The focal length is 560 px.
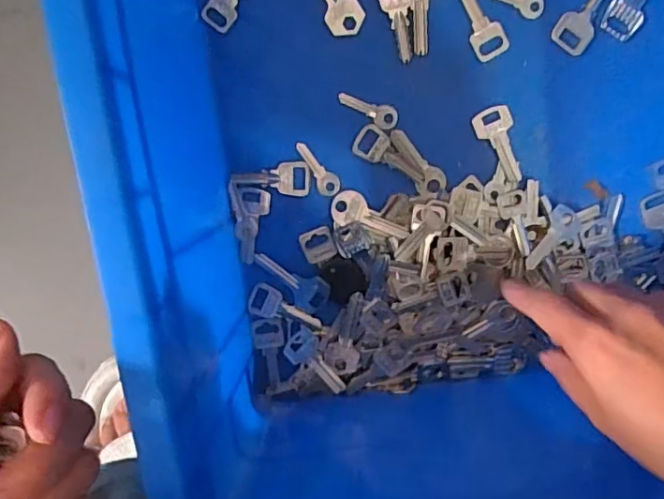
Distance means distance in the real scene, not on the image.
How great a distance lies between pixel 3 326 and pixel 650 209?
1.181 feet

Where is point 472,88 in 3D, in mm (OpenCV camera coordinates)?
(88, -100, 345)

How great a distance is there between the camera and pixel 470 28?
0.34 meters

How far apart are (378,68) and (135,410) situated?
0.772 ft

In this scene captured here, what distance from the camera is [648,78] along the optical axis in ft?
1.11

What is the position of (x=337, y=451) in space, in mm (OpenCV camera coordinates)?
(4, 119, 333)

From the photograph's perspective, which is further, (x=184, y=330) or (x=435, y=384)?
(x=435, y=384)

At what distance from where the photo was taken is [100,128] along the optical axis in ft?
0.67

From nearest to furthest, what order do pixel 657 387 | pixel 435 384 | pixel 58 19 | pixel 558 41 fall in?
1. pixel 58 19
2. pixel 657 387
3. pixel 558 41
4. pixel 435 384

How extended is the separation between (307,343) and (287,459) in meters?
0.08

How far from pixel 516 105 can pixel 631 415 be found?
0.20 m

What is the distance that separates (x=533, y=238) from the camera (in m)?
0.36

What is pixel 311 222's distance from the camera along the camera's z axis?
366 mm

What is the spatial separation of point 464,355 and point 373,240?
3.92 inches

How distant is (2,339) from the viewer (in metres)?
0.21

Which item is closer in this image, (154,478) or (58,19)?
(58,19)

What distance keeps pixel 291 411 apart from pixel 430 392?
0.09 meters

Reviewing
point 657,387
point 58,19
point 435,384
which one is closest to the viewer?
point 58,19

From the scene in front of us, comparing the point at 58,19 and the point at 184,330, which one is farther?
the point at 184,330

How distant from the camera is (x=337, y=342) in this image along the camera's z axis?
14.58 inches

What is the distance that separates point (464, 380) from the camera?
14.80 inches

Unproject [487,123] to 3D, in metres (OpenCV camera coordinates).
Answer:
(0.097, -0.079, 0.346)

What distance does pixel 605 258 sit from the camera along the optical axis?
14.08 inches
